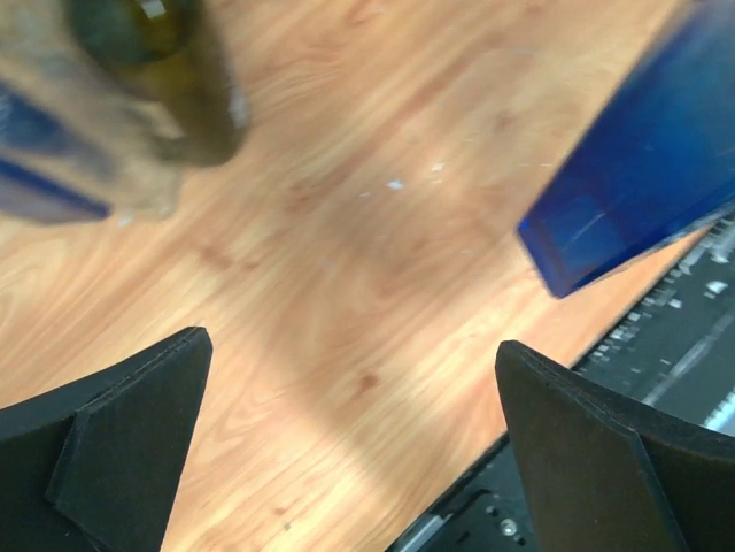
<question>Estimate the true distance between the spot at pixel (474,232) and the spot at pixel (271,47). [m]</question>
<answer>0.242 meters.</answer>
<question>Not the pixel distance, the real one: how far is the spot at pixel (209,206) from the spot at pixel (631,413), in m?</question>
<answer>0.387 meters.</answer>
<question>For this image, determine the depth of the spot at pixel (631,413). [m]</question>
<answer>0.089 meters.</answer>
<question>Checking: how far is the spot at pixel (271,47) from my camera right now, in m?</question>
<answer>0.433 meters.</answer>
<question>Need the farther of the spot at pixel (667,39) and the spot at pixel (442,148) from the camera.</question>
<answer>The spot at pixel (442,148).</answer>
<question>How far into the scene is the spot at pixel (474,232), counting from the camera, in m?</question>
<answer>0.445 meters.</answer>
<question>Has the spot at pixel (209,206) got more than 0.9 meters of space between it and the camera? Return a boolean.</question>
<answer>False</answer>
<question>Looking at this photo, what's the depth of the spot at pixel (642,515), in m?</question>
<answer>0.072 meters.</answer>
